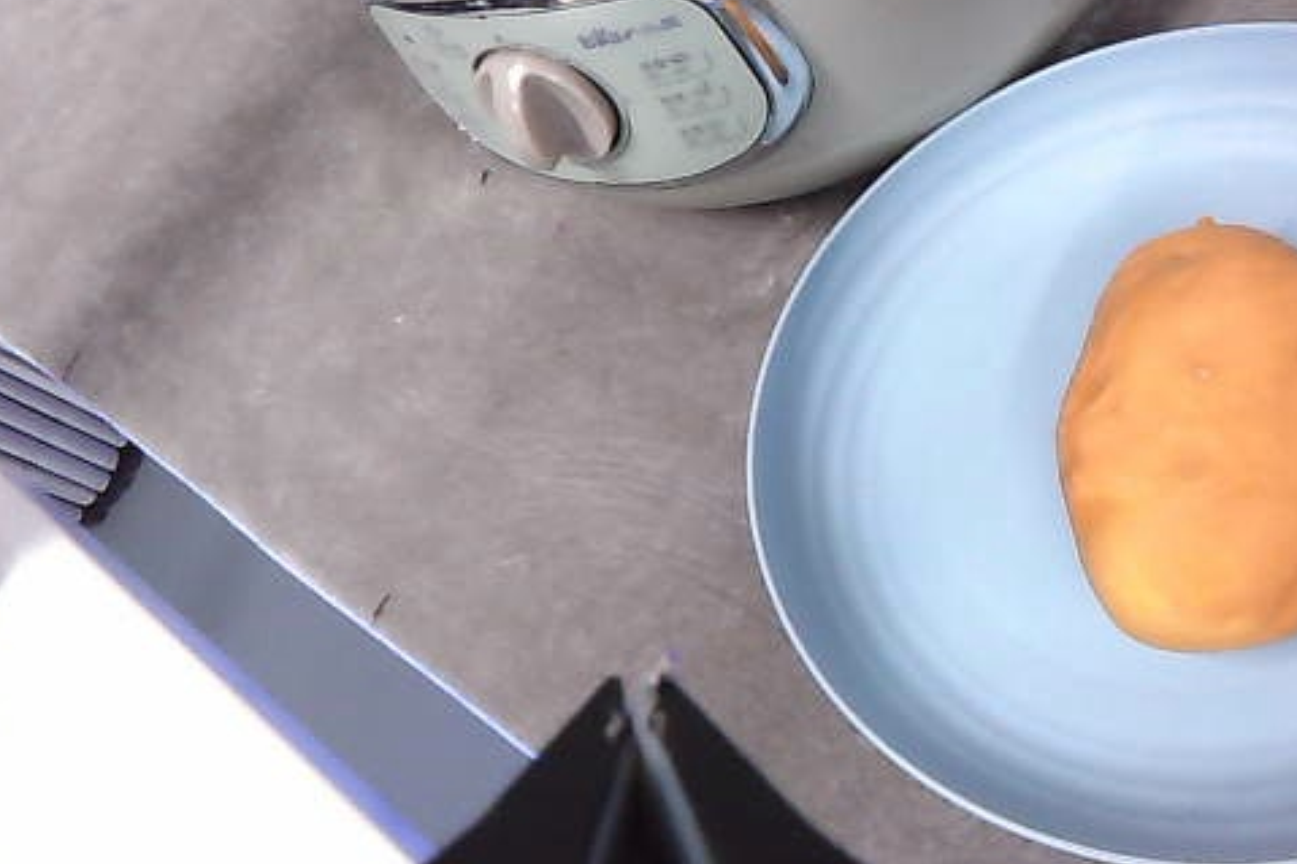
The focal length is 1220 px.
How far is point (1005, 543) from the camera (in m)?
0.30
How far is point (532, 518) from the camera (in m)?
0.37
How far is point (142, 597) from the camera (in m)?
0.45
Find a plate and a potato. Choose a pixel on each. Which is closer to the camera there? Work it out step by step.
Plate: pixel (916, 543), depth ≈ 30.9 cm
Potato: pixel (1227, 407), depth ≈ 23.2 cm
Comparison: 23.2 < 30.9
Closer: potato
